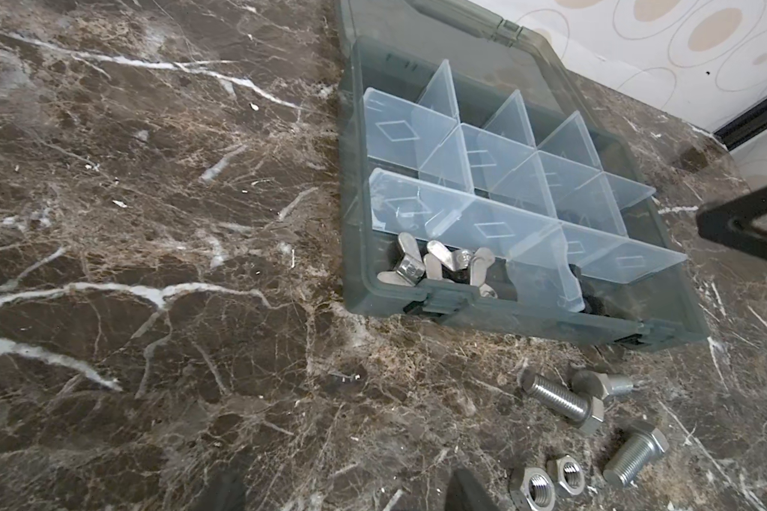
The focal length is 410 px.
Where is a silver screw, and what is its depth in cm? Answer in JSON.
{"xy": [645, 445], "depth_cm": 28.4}
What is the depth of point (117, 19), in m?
0.286
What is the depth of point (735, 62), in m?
0.597
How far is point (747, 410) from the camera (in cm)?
37.6
